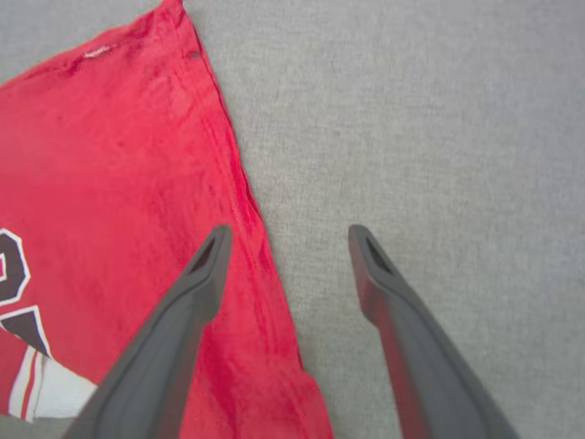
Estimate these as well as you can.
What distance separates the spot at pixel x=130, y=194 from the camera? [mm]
~192 mm
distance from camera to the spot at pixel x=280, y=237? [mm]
~185 mm
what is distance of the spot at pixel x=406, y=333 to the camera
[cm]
~6.9 cm
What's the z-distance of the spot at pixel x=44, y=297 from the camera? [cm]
~17.3 cm
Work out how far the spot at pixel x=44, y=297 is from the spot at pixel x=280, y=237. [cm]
~14.8 cm
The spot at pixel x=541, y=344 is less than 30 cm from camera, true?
yes
